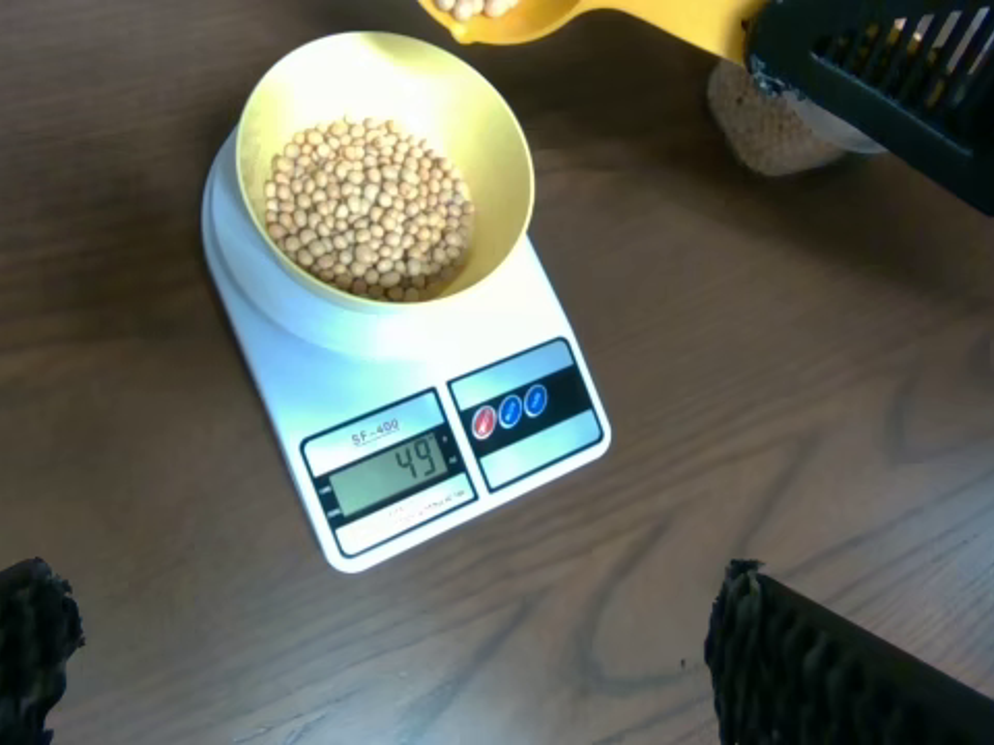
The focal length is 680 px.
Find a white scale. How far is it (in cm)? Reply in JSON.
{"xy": [437, 414], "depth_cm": 30.7}
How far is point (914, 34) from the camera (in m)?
0.168
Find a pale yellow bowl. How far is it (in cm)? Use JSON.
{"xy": [367, 73], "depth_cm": 28.7}
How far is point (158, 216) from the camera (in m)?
0.322
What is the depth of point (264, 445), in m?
0.307
